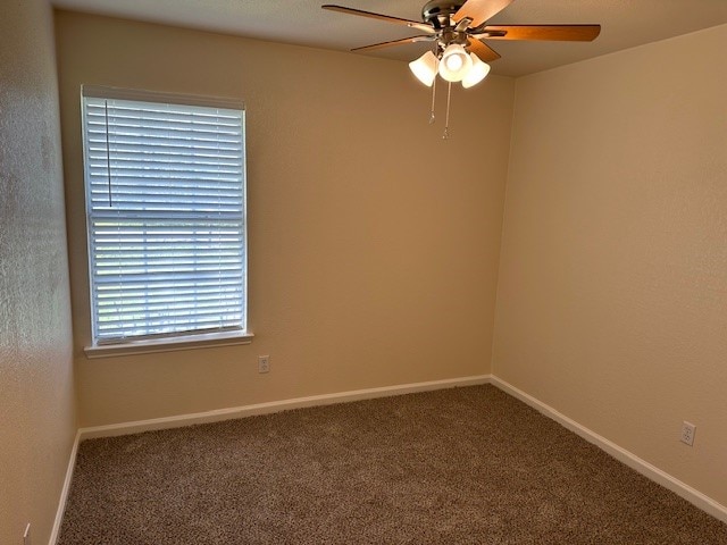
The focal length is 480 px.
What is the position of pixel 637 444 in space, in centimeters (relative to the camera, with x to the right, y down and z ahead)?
(159, 100, 277)

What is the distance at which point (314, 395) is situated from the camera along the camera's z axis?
3424 mm

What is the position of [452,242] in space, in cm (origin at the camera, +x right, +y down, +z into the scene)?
(67, -23, 361)

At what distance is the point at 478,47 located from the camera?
192cm

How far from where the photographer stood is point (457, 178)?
3.52 meters

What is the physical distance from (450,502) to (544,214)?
202 cm

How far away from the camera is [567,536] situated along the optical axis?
7.14ft

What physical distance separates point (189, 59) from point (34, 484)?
88.0 inches

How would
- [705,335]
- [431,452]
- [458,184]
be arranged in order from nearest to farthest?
[705,335]
[431,452]
[458,184]

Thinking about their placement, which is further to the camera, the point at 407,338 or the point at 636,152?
the point at 407,338

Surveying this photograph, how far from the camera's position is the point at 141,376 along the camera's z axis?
9.62 feet

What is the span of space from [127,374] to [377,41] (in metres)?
2.48

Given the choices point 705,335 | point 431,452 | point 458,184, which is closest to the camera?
point 705,335

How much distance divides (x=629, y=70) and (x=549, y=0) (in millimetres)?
945

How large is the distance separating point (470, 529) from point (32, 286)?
6.86 feet

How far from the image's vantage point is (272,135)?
2979mm

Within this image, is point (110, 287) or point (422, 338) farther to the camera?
point (422, 338)

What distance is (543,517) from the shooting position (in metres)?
2.30

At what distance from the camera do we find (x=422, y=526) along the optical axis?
7.23ft

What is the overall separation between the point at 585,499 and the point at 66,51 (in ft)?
11.7

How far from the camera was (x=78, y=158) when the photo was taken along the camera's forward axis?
8.50ft

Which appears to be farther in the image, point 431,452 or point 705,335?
point 431,452

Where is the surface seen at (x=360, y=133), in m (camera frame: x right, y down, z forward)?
(-0.02, -0.93, 3.19)
